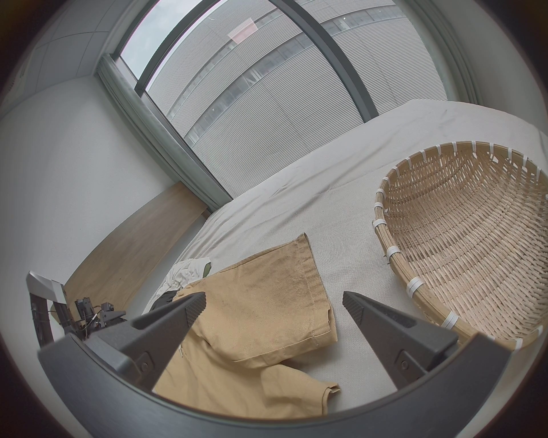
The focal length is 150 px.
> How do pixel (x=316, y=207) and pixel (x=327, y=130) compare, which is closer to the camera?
Pixel (x=316, y=207)
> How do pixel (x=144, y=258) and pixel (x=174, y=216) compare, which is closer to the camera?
Pixel (x=144, y=258)
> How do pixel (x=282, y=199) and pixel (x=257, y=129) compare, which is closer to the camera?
Pixel (x=282, y=199)
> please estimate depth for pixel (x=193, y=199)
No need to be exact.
About 133 centimetres
